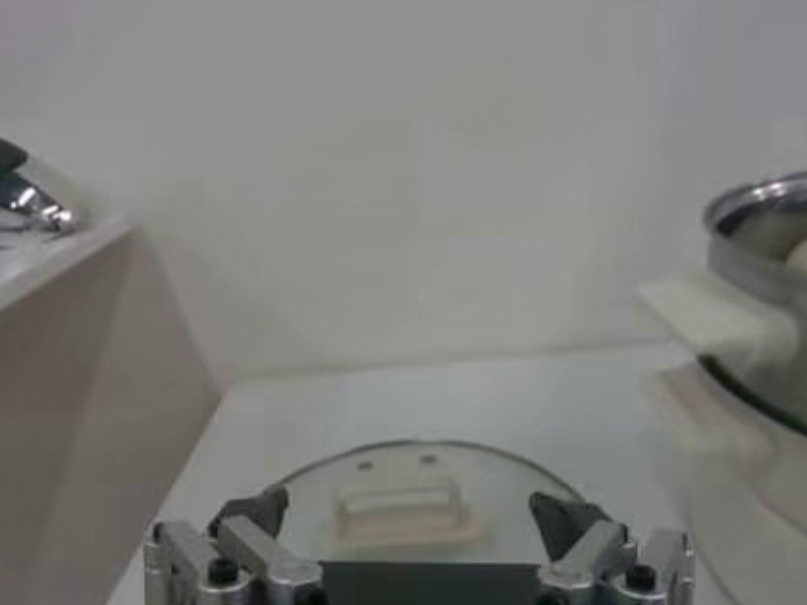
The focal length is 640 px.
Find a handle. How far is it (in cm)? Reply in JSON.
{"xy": [727, 326], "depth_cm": 28.2}
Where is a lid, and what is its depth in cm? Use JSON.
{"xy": [407, 501], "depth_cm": 42.7}
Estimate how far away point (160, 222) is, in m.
0.663
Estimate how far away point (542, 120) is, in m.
0.605
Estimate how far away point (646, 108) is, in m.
0.595
